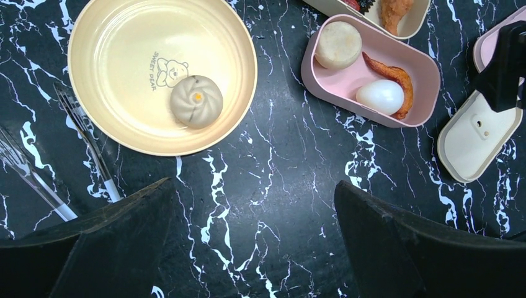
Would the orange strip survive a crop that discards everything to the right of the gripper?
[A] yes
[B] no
B
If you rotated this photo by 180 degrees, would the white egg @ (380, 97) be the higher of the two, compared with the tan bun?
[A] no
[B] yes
B
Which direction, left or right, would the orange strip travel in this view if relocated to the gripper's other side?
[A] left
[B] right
A
